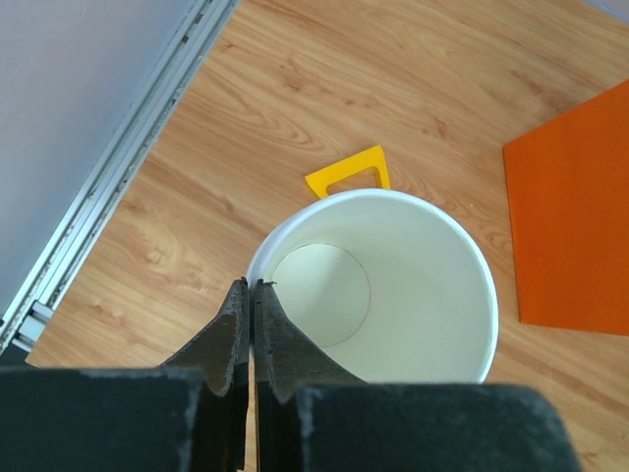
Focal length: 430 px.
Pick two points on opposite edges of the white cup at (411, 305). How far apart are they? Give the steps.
Physical span ≈ 8.6 cm
Edges: (304, 208), (487, 375)
Apparent span = √((487 - 304)² + (375 - 208)²) = 248 px
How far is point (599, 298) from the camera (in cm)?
36.9
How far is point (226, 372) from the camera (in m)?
0.074
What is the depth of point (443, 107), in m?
0.510
